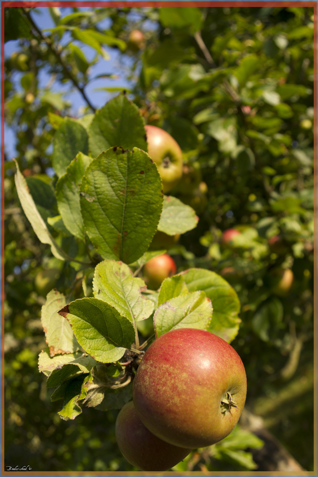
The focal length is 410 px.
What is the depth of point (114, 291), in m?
0.272
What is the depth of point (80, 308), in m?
0.248
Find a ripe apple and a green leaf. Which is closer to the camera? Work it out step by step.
Ripe apple: pixel (190, 388), depth ~ 23.1 cm
Green leaf: pixel (121, 202), depth ~ 28.5 cm
Comparison: 23.1 < 28.5
Answer: ripe apple
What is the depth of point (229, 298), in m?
0.316
